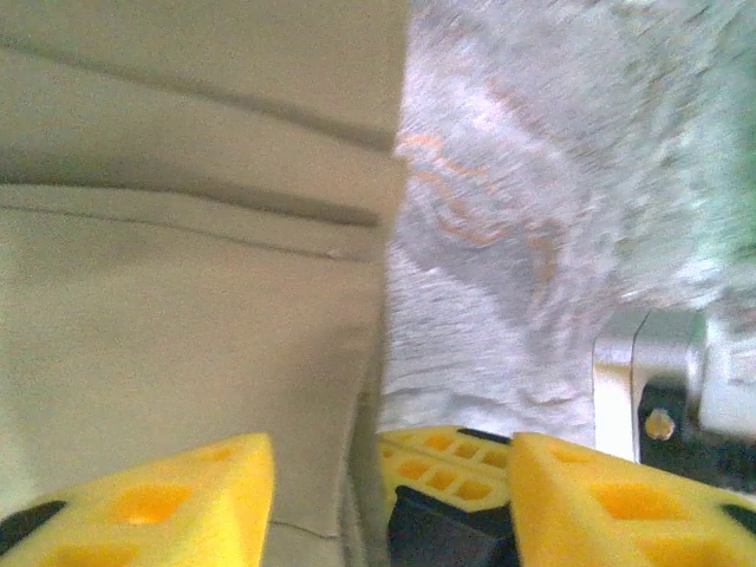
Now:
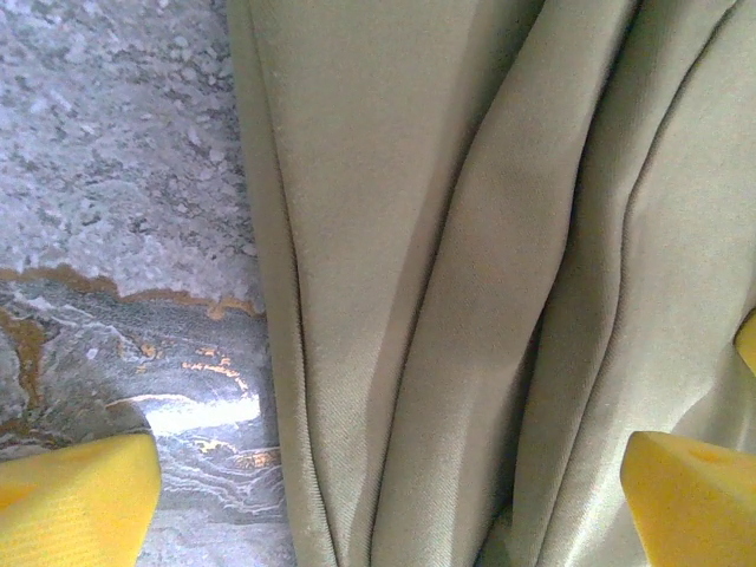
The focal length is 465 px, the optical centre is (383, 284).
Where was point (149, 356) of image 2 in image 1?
out of view
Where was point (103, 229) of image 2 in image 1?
out of view
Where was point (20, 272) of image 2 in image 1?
out of view
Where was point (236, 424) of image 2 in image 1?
out of view
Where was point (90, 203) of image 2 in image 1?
out of view
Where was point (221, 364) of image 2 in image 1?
out of view
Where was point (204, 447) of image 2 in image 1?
out of view
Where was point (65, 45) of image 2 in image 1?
out of view
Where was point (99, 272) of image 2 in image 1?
out of view
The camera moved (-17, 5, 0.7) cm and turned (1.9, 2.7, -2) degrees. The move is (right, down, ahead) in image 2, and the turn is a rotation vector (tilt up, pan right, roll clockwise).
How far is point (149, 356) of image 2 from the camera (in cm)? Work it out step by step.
Same point in image 1: out of view, so can't triangulate
Estimated depth ≈ 8.7 cm
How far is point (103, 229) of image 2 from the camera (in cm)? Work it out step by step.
Same point in image 1: out of view, so can't triangulate
Estimated depth ≈ 7.7 cm
